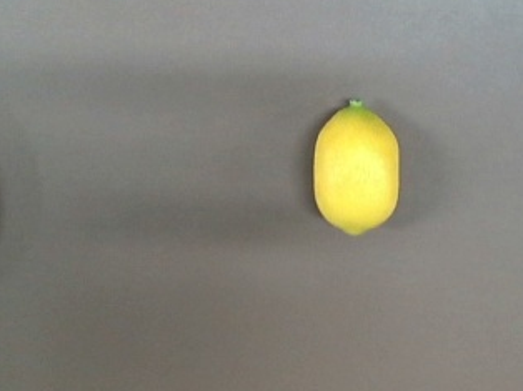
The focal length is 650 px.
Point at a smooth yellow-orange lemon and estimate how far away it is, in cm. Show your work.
Position in the image: (357, 148)
Edges: (356, 100), (356, 233)
Size in pixels = 233 - 100 = 133 px
True size ~ 9.1 cm
Distance = focal length * true size / size in pixels = 650 * 9.1 / 133 = 44.5 cm
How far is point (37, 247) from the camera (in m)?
0.521
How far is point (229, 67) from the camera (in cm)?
46.7
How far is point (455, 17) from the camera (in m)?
0.444
